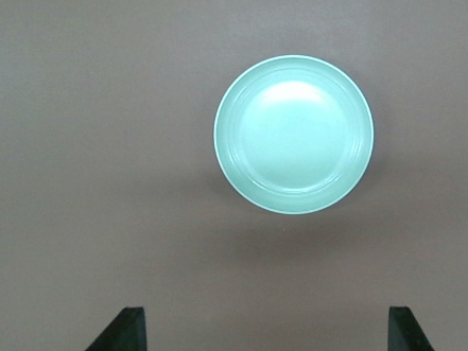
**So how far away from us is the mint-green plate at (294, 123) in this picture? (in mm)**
526 mm.

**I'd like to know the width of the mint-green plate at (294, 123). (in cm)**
19.6 cm.

